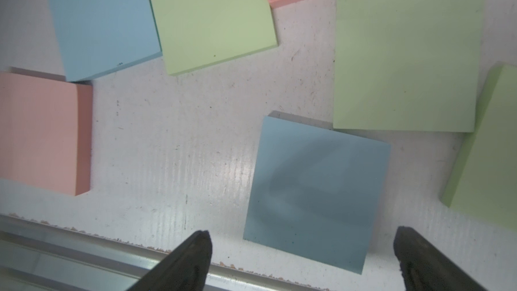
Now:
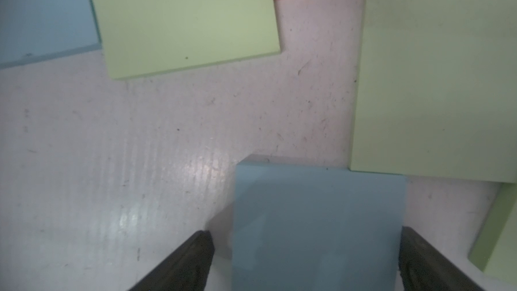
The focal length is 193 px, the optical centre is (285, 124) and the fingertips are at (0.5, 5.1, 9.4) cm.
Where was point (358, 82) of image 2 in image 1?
[335, 62]
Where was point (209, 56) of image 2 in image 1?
[229, 53]
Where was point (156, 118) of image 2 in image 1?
[196, 100]
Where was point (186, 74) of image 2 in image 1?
[215, 67]
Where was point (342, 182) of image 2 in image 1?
[333, 140]
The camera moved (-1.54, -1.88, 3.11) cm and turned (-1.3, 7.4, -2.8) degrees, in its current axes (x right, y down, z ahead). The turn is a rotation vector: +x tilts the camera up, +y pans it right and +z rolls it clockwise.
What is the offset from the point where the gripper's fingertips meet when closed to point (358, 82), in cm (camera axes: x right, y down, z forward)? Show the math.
Same point in image 1: (335, 62)
Lens distortion: small
Corrected for the turn = (335, 62) rotated by (1.3, -7.4, 2.8) degrees = (312, 61)
Shift in x = 312 - 358 = -46 px
Pixels from centre = 312 - 285 = 27 px
Depth = (focal length * move right - pixels from centre * move ahead) / shift = (193 * (-1.54) - 27 * 3.11) / (-46) = (-297.22 - 83.97) / (-46) = -381.19 / (-46) = 8.3 cm
Right of the camera = (x - centre x) * depth / focal length = (358 - 285) * 8.3 / 193 = 3.1 cm
Down from the camera = (y - centre y) * depth / focal length = (82 - 124) * 8.3 / 193 = -1.8 cm
From the fingertips = (right, down, depth) - fingertips = (3.1, -1.8, 8.3) - (0.5, 5.1, 9.4) = (2.6, -6.9, -1.1) cm
Between the fingers? no
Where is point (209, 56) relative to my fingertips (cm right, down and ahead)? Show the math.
Same point in image 1: (229, 53)
Lens distortion: small, but non-square pixels can throw off triangulation
Depth ≈ 8.6 cm
Right of the camera = (x - centre x) * depth / focal length = (209 - 285) * 8.6 / 193 = -3.4 cm
Down from the camera = (y - centre y) * depth / focal length = (56 - 124) * 8.6 / 193 = -3.0 cm
From the fingertips = (right, down, depth) - fingertips = (-3.4, -3.0, 8.6) - (0.5, 5.1, 9.4) = (-3.9, -8.1, -0.8) cm
Between the fingers? no
